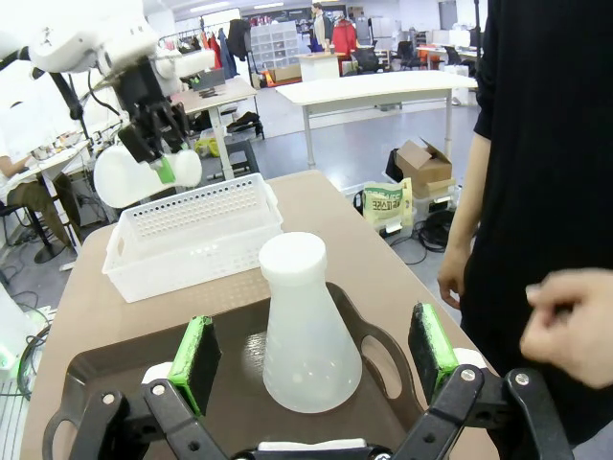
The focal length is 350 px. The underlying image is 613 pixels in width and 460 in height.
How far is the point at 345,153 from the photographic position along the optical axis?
10.427 ft

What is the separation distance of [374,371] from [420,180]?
175.6cm

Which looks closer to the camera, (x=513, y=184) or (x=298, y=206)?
(x=513, y=184)

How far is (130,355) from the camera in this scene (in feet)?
1.277

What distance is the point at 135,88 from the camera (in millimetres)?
379

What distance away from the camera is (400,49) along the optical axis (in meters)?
5.599

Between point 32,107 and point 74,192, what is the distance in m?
0.794

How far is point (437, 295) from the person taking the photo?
1.568m

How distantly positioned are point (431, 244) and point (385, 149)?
1.554 metres

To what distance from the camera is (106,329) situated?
1.488 feet

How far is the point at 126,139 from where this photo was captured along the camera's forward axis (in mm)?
382

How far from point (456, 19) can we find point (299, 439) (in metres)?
7.004

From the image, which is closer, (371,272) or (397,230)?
(371,272)

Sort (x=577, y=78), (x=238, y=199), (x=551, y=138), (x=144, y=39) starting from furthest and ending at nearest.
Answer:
(x=238, y=199) → (x=144, y=39) → (x=551, y=138) → (x=577, y=78)

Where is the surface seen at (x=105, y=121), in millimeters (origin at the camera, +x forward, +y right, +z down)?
(2228, -1539, -901)

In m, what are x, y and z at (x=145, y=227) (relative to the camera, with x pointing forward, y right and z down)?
(0.618, -0.313, -0.023)

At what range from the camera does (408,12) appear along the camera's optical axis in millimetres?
5241

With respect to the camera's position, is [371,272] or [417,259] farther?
[417,259]

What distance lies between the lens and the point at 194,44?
326.7cm

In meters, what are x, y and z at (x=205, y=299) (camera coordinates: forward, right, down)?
(0.486, -0.149, 0.088)

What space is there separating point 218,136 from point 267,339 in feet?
6.976

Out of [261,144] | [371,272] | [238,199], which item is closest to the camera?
[371,272]

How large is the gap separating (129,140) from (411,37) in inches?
258.70
